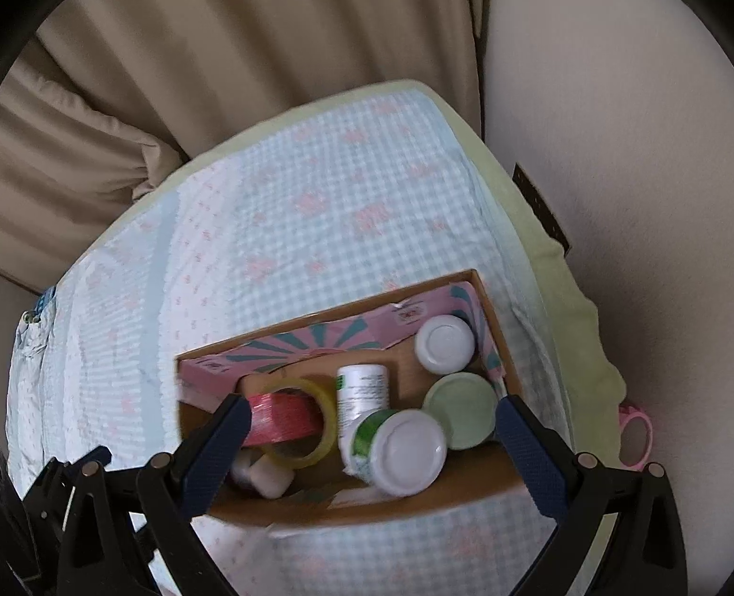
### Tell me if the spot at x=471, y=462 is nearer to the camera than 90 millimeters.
no

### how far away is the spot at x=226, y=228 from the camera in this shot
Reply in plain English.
It's about 434 millimeters away.

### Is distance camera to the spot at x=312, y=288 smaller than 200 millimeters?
no

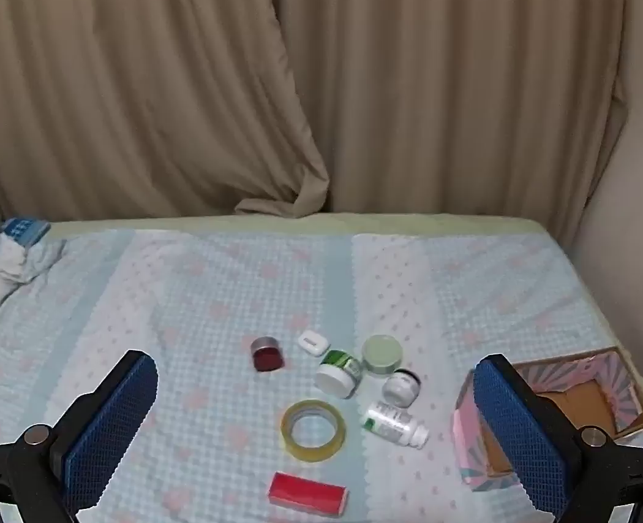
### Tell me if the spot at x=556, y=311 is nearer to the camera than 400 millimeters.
no

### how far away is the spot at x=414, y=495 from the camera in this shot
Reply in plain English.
It's about 476 millimeters away.

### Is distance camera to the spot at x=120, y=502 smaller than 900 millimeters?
yes

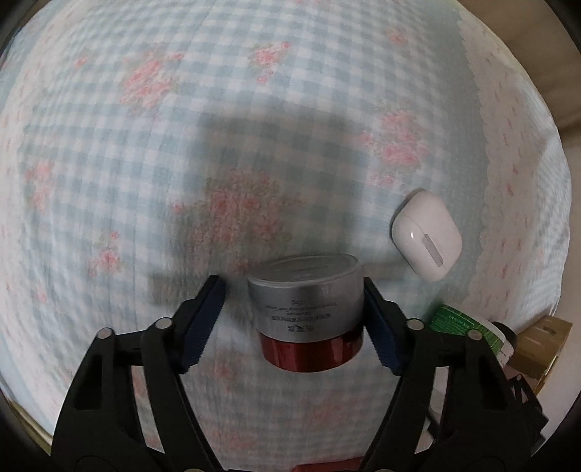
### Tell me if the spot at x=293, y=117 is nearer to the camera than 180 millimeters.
yes

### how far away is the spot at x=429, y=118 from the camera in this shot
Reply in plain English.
It's about 128 millimeters away.

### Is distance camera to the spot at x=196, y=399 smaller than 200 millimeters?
yes

